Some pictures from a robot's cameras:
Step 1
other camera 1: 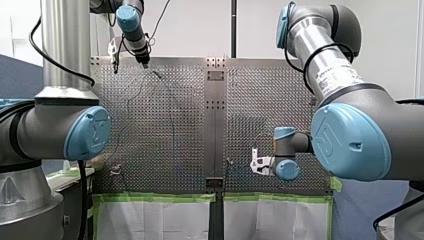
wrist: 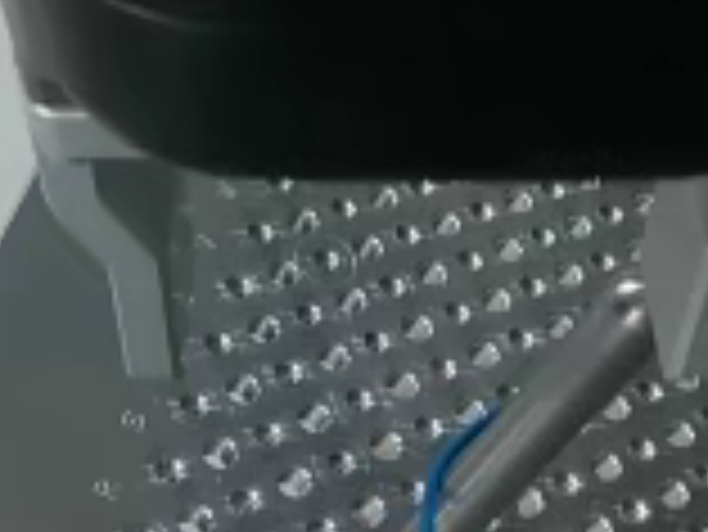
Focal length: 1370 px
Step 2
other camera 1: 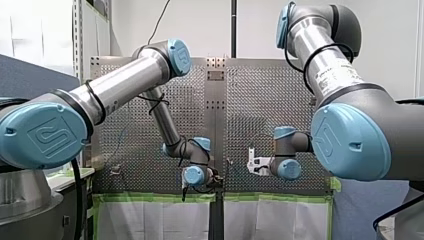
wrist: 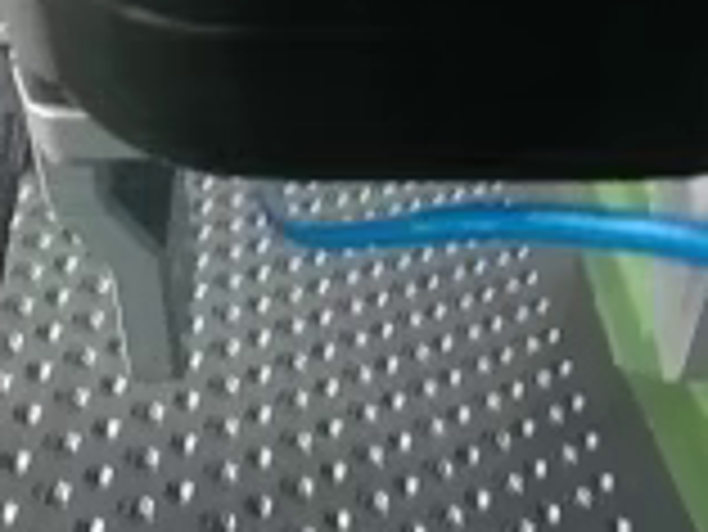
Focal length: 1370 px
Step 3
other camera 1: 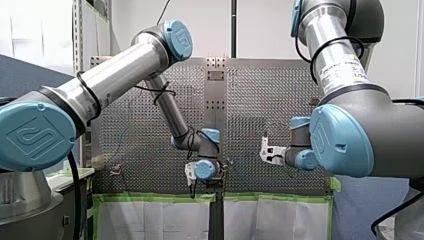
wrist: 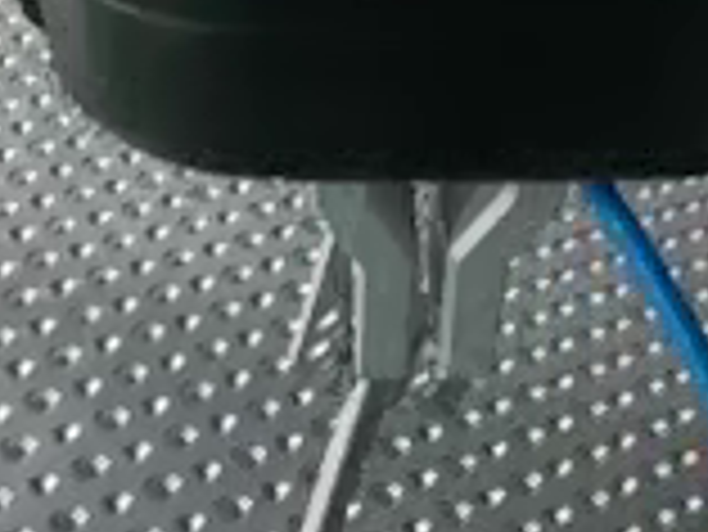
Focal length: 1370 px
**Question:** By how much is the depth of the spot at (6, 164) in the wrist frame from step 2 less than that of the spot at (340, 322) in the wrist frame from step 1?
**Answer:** 14.2 cm

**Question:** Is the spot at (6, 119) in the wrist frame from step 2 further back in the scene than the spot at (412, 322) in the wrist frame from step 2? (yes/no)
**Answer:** No

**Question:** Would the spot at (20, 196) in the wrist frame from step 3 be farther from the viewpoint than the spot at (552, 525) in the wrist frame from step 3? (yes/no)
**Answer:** Yes

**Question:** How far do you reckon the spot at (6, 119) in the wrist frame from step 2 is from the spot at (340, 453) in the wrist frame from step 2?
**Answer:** 16.6 cm

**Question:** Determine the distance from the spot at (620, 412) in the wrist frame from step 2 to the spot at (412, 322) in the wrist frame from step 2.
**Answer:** 7.1 cm

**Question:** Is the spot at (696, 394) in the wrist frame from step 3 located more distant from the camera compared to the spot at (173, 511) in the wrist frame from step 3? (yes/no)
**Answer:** Yes

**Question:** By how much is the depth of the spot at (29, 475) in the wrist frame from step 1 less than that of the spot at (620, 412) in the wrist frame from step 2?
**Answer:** 10.7 cm

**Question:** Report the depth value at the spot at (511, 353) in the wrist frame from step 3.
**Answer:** 44.7 cm

